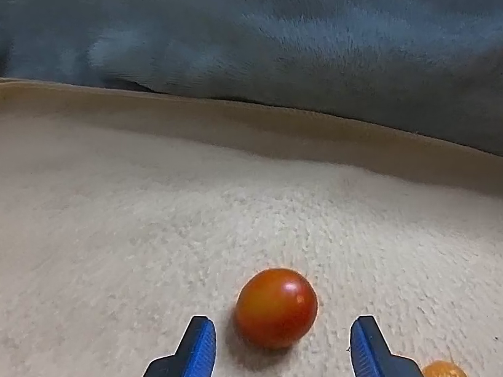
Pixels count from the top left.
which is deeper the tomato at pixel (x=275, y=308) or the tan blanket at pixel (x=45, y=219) That's the tan blanket.
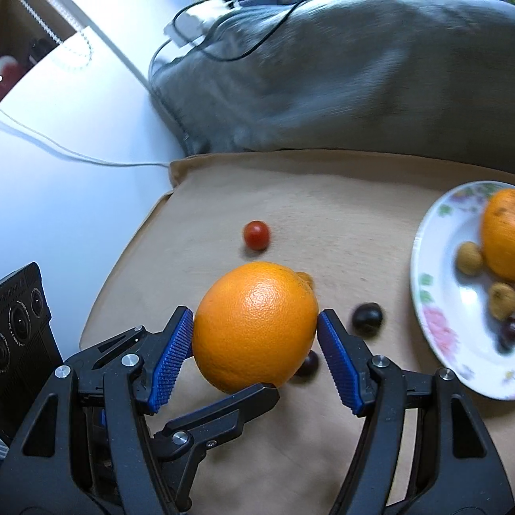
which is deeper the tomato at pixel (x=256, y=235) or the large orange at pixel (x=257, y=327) That's the tomato.
